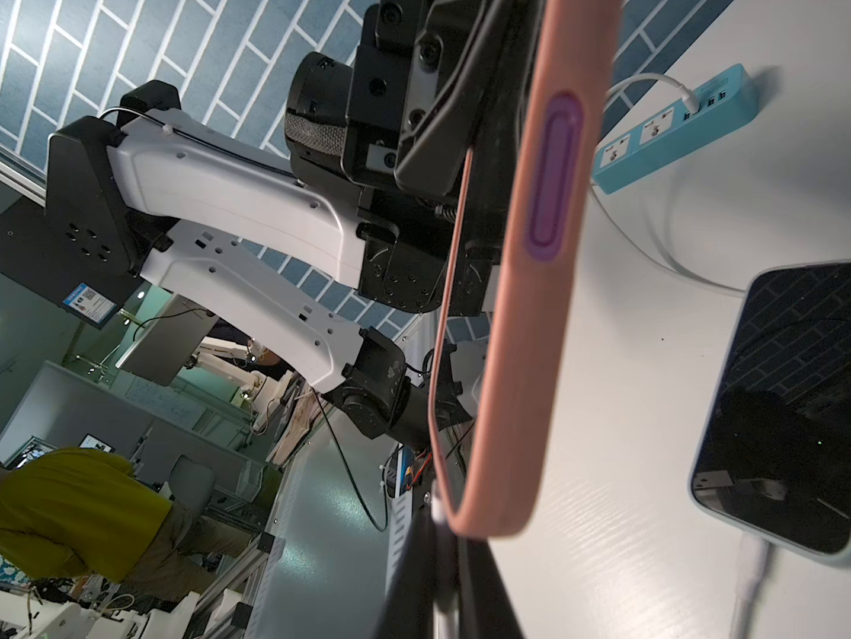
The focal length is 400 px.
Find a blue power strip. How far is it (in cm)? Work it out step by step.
Location: (676, 130)
Endpoints: (660, 111), (687, 154)
Size in pixels = sqrt((687 - 660)^2 + (154 - 111)^2) = 51 px
Actual size ≈ 5.0 cm
Depth = focal length * actual size / size in pixels = 400 * 5.0 / 51 = 39.2 cm
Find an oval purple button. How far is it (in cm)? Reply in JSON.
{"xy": [546, 232], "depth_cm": 5.6}
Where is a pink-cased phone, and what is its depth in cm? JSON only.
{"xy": [498, 489], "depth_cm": 6.0}
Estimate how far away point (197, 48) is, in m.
0.548
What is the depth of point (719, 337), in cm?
27.2
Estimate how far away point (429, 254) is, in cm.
26.7
